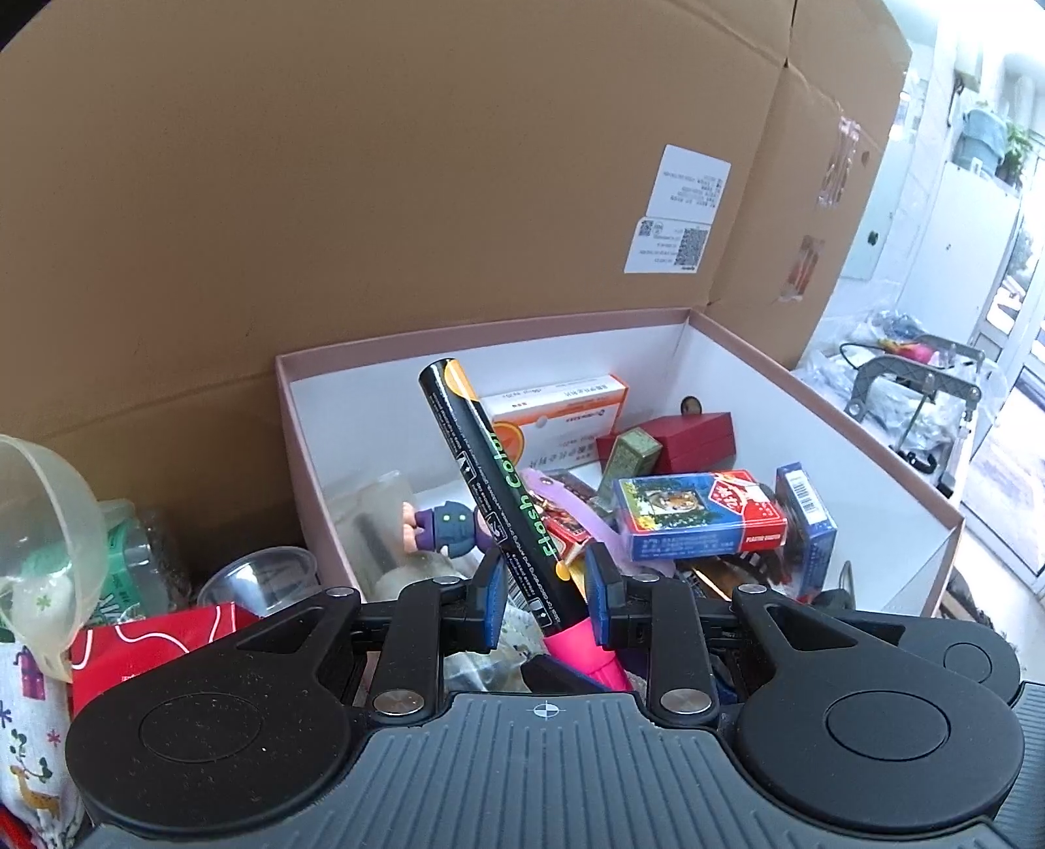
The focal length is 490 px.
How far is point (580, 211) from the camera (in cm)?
25.3
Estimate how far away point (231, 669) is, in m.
0.060
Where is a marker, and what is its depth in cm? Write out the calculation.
Pixel: (549, 591)
Edges: (497, 543), (541, 520)
Size in pixels = √((541 - 497)² + (543 - 520)²) = 50 px
Physical size ≈ 1.4 cm
Distance = focal length × physical size / size in pixels = 490 × 1.4 / 50 = 13.7 cm
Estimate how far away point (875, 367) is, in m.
0.492
